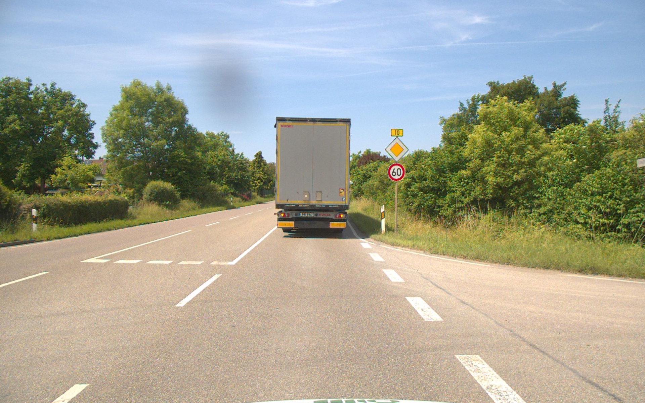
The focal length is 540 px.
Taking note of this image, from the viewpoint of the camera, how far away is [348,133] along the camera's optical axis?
59.5 feet

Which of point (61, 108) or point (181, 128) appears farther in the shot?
point (61, 108)

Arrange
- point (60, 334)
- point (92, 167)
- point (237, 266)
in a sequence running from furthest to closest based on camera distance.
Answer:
point (92, 167) → point (237, 266) → point (60, 334)

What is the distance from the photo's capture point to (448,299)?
26.4ft

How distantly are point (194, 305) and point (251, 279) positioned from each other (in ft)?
7.96

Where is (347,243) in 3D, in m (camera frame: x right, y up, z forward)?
(0.59, -1.33, 16.58)

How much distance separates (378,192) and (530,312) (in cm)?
3960

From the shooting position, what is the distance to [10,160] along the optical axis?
6456 centimetres

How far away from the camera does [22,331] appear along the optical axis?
6.00 metres

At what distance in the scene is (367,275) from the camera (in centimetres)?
1026

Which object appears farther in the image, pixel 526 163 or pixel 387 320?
pixel 526 163

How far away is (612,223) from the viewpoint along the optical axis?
16813 mm

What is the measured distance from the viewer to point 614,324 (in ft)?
21.3

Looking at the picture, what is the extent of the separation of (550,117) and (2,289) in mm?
61684

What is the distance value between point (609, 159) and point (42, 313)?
701 inches

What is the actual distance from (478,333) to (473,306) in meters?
1.43

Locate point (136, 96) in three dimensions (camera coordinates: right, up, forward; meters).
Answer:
(-16.34, 8.28, 46.36)

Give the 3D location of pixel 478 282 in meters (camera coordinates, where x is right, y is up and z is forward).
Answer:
(2.66, -1.42, 9.54)

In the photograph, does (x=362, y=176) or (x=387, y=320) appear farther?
(x=362, y=176)

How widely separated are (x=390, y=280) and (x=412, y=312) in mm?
2772

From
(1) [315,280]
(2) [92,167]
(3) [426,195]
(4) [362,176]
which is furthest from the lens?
(2) [92,167]

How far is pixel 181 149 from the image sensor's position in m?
48.0

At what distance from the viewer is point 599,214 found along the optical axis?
17.2 m
